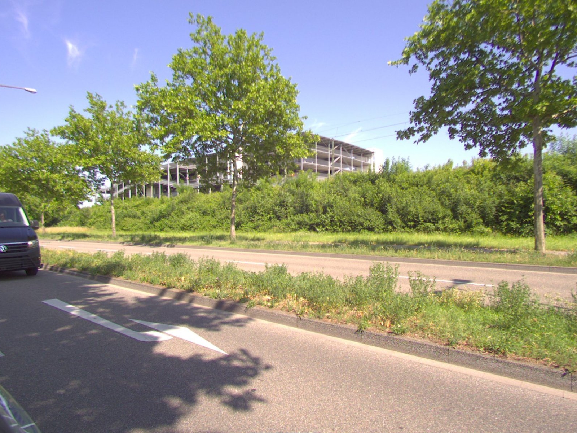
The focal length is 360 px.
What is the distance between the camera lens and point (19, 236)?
10958 millimetres

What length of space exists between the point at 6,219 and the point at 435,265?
1437cm

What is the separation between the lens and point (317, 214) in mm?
31700

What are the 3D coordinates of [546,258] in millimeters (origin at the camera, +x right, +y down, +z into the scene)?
(7303, 1155, 10263)

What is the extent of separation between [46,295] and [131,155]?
81.5 feet

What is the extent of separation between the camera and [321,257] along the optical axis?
14.4 meters

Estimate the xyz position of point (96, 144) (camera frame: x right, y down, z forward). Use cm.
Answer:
(-1484, -541, 2768)

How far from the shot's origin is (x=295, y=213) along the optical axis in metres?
33.4

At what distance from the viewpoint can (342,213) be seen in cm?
2820

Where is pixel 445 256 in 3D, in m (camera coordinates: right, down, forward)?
(5.12, 1.25, 11.79)

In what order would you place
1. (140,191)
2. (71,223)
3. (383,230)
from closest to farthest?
1. (383,230)
2. (140,191)
3. (71,223)

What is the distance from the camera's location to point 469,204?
2395 centimetres

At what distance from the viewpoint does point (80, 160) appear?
28754 millimetres

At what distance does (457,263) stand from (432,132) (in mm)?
5886

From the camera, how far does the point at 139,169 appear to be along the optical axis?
29.9m

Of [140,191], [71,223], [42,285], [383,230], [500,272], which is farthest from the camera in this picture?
[71,223]

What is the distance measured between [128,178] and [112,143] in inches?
140

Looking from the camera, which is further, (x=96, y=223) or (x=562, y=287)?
(x=96, y=223)

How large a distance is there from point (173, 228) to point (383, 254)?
35.7 metres

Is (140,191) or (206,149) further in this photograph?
(140,191)

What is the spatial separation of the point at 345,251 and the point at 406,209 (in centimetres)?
1314

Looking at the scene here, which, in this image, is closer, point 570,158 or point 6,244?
point 6,244

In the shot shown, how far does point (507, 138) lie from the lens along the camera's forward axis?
46.8 ft
